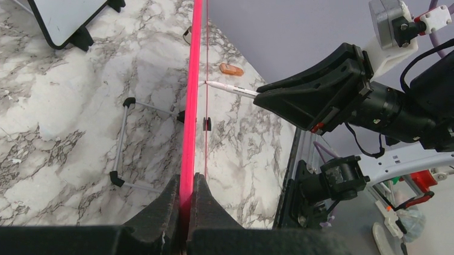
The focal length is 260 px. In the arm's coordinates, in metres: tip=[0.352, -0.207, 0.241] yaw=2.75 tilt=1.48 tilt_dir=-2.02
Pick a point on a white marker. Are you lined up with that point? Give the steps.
White marker: at (248, 93)
Spot straight below the gripper: (83, 251)
Gap right in the image ≈ 0.130 m
Gap up in the image ≈ 0.192 m
Image right, in the arm's axes = (cos(yaw), sin(yaw)) = (cos(2.75), sin(2.75)) = (-0.924, 0.382)
Image up, in the arm's axes = (-sin(yaw), cos(yaw)) = (-0.382, -0.924)
Move = gap right × image right + gap up × image up = 0.130 × (-0.924, 0.382) + 0.192 × (-0.382, -0.924) = (-0.193, -0.128) m
New position = tip + move = (0.352, -0.207) + (-0.193, -0.128) = (0.159, -0.335) m
Distance to move = √((-0.193)² + (-0.128)²) = 0.232 m
Lined up (within 0.02 m)? 0.232 ≥ 0.02, so no
